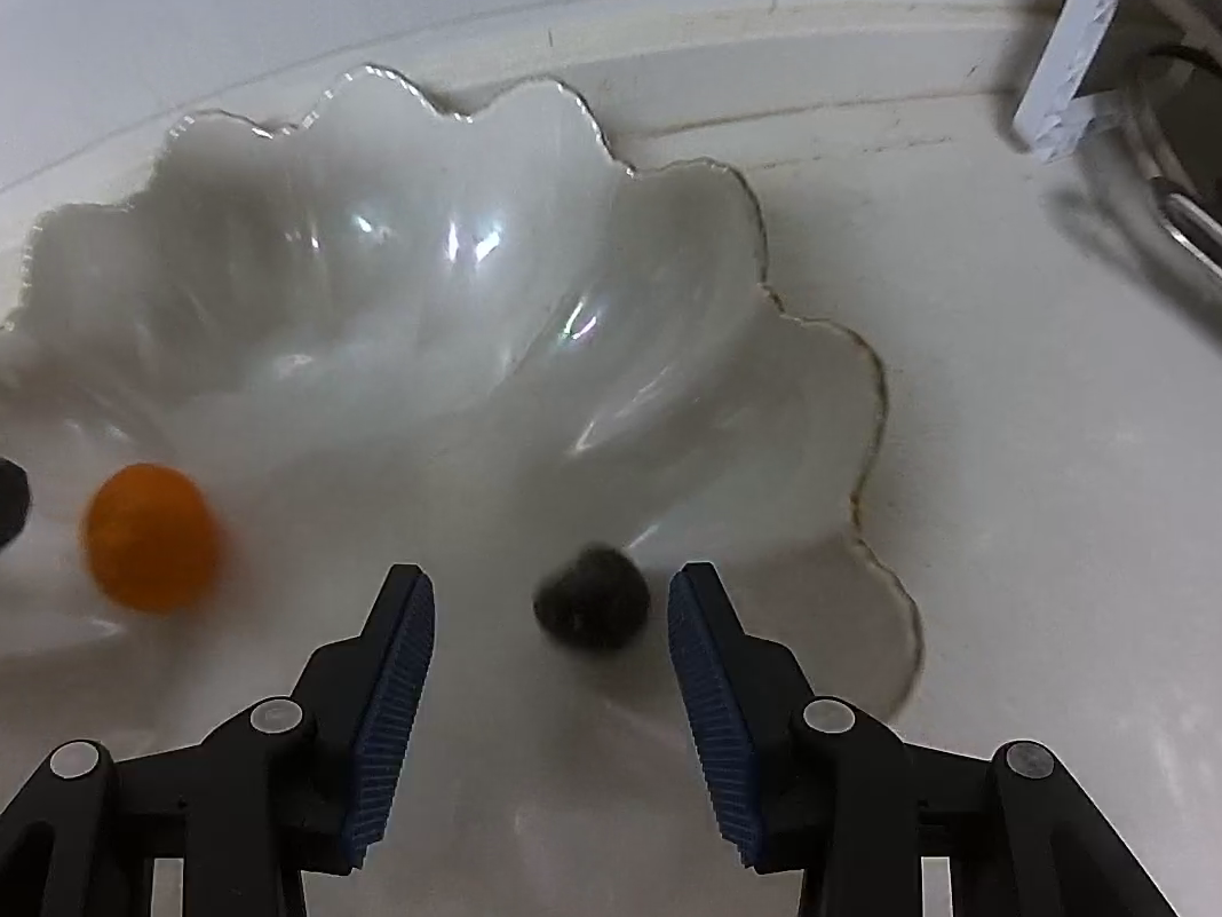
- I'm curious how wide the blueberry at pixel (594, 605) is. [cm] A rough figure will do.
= 3
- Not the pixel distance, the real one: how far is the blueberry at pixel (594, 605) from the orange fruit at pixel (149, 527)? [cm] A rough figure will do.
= 12
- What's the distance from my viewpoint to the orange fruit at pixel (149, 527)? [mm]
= 172
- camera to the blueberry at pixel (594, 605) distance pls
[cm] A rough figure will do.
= 17
